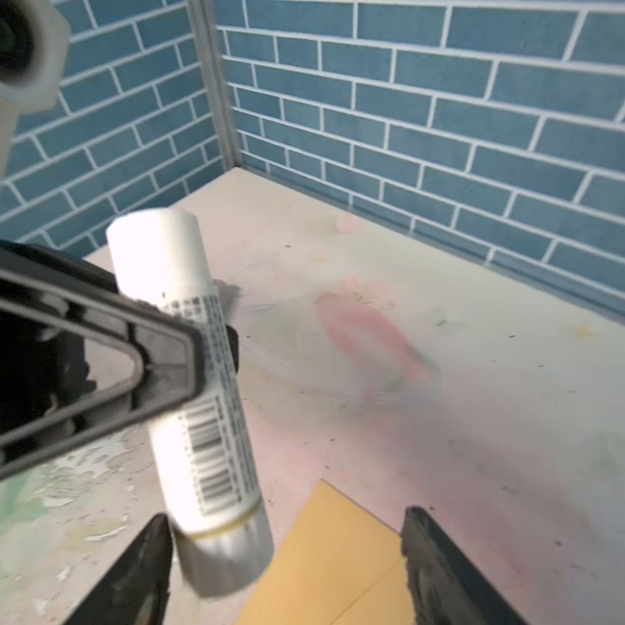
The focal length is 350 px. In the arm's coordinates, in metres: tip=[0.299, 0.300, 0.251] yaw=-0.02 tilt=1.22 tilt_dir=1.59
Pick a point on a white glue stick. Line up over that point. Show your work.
White glue stick: at (200, 441)
Where the gripper would land: (279, 529)
Error right in the image ≈ -0.016 m
Error up in the image ≈ 0.012 m
Image right, in the arm's axes = (cos(yaw), sin(yaw)) = (cos(-0.02), sin(-0.02)) = (1.000, -0.020)
Image up, in the arm's axes = (-sin(yaw), cos(yaw)) = (0.020, 1.000)
Move = error right × image right + error up × image up = -0.016 × (1.000, -0.020) + 0.012 × (0.020, 1.000) = (-0.016, 0.012) m
Goal = tip + move = (0.299, 0.300) + (-0.016, 0.012) = (0.283, 0.312) m
Length of the move = √((-0.016)² + 0.012²) = 0.02000 m
Lined up to begin with (within 0.02 m)? 0.02000 ≥ 0.02, so no
